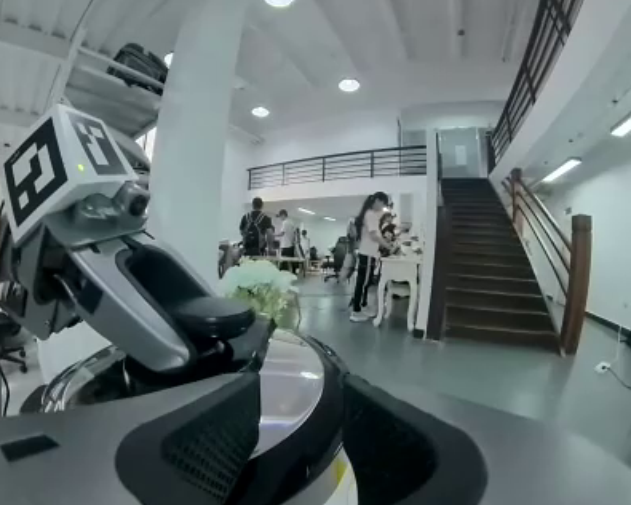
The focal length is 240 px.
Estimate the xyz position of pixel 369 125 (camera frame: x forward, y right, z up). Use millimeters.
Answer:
(6728, 1646, 3791)

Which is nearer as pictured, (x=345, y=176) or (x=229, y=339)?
(x=229, y=339)

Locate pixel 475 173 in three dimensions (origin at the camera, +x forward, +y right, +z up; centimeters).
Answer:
(594.8, 444.8, 220.0)

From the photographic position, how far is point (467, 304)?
244.8 centimetres

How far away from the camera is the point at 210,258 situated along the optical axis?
102.0cm

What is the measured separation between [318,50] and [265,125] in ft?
10.386

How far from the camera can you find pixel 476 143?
5945mm

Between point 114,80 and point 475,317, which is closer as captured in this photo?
point 114,80

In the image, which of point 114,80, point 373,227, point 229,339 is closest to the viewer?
point 229,339

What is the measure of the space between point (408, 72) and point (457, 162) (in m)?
2.901

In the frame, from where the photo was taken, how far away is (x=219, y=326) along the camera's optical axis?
142mm

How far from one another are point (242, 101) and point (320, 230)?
4.729m

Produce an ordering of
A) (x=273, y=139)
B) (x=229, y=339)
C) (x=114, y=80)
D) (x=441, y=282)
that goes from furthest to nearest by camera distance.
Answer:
(x=273, y=139) → (x=441, y=282) → (x=114, y=80) → (x=229, y=339)

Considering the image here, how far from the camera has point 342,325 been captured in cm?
277.8

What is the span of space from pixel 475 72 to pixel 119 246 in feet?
26.412

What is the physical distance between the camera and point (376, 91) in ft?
20.555

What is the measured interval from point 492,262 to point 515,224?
1.321m

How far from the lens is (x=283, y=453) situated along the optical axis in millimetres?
103

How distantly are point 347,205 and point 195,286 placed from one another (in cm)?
706.4

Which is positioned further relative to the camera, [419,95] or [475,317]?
[419,95]

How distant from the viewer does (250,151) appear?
7.883m

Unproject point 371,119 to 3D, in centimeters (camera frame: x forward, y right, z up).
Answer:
(668.5, 169.9, 398.7)

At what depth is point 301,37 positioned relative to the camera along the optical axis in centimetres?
482.8
